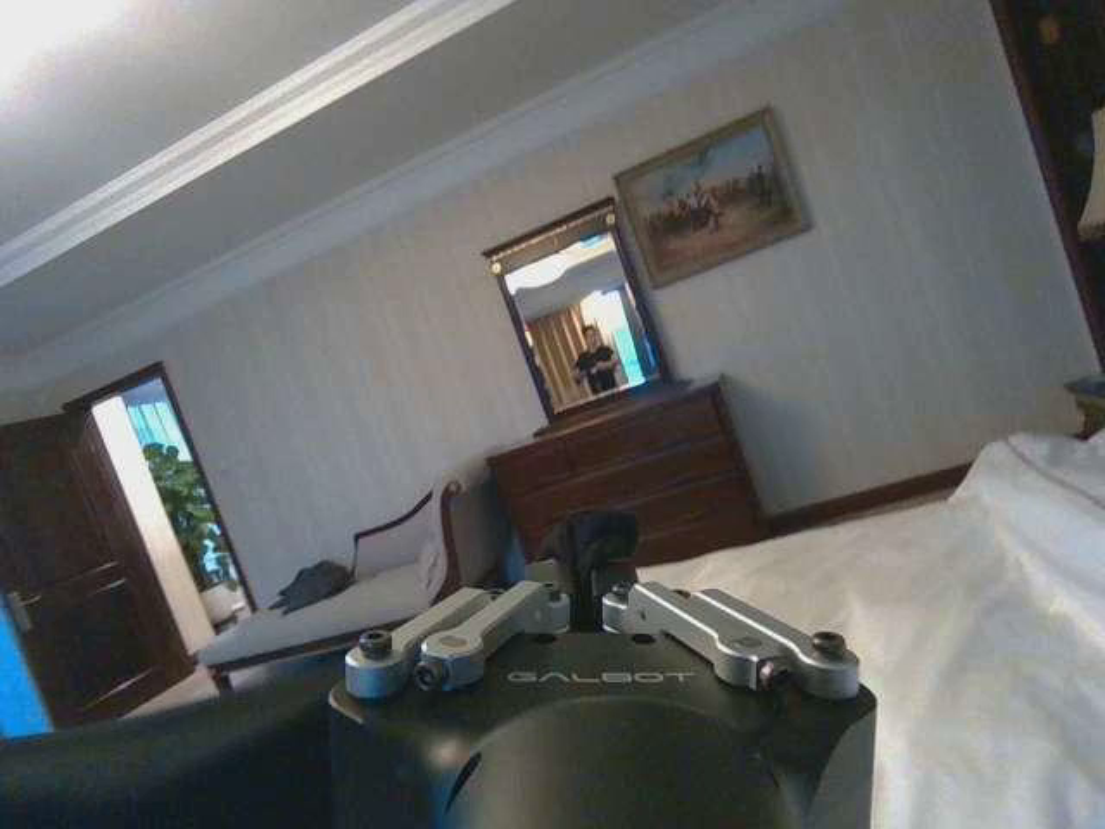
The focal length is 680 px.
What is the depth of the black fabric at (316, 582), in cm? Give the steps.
Physical span ≈ 41.7 cm
Edges: (280, 596), (349, 570)
Span in the image = √((349 − 280)² + (596 − 570)²) = 74 px
Depth = focal length × physical span ÷ span in the image = 680 × 41.7 ÷ 74 = 383.2 cm
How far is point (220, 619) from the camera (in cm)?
512.4
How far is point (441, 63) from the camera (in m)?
2.811
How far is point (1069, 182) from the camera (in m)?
2.786
